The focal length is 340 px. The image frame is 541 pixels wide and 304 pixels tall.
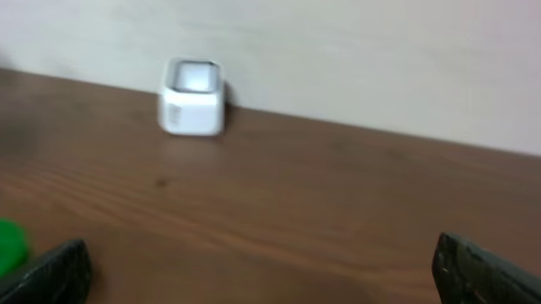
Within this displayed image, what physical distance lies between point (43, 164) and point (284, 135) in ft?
1.12

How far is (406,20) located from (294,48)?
0.17 metres

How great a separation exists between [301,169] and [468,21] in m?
0.31

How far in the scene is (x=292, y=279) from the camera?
314 millimetres

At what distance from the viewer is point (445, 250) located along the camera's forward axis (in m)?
0.09

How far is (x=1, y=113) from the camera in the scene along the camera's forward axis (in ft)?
1.73

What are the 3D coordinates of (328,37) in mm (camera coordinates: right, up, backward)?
(90, 179, -534)

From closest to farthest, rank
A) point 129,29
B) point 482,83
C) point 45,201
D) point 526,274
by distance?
point 526,274 < point 45,201 < point 482,83 < point 129,29

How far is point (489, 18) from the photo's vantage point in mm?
474

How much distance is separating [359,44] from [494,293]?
1.650 ft

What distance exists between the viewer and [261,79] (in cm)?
59.2

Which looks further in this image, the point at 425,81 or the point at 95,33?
the point at 95,33

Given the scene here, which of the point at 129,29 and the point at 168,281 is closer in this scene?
the point at 168,281

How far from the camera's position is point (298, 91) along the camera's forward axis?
1.930 ft

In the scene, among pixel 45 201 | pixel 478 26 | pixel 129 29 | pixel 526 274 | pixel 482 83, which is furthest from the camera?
pixel 129 29

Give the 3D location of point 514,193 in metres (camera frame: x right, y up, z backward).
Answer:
(0.326, -0.055, -0.471)

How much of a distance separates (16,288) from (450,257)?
0.328 feet

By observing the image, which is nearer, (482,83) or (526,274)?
(526,274)

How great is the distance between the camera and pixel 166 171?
43.7 cm

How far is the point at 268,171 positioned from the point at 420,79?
282 millimetres

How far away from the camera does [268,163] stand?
47.9 cm

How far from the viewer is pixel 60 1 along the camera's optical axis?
0.60m

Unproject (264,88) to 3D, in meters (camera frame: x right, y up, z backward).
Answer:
(-0.012, 0.112, -0.598)
